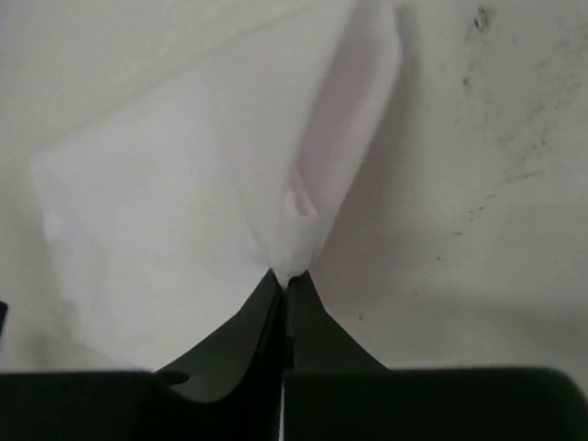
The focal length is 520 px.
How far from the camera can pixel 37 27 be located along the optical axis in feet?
1.320

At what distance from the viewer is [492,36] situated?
151 mm

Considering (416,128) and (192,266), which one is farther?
(192,266)

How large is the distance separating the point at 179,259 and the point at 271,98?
0.121 m

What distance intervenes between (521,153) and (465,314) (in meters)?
0.056

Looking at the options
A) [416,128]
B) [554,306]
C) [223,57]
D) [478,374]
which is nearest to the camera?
[478,374]

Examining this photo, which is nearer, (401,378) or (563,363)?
(401,378)

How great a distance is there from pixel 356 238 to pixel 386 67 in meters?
0.064

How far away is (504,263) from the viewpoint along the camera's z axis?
0.159 metres

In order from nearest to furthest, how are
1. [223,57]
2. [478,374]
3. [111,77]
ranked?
1. [478,374]
2. [223,57]
3. [111,77]

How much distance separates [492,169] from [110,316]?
12.13 inches

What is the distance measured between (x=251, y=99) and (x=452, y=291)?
0.120m

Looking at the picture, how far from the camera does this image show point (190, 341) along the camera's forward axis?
11.91 inches

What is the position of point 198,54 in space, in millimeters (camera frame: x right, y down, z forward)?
(-47, -82, 256)

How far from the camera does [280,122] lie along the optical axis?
0.217 meters

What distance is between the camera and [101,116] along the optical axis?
344 millimetres

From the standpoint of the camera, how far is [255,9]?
221 millimetres

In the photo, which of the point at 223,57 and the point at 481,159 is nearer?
the point at 481,159

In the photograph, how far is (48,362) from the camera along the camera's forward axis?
505 millimetres

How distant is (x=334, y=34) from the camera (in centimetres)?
19.0

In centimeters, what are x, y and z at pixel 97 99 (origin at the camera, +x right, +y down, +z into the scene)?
(-13.0, -8.0, 34.5)

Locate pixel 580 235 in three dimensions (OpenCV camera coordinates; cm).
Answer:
(8.0, 0.4, 14.2)

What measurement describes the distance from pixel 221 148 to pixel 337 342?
0.178 m
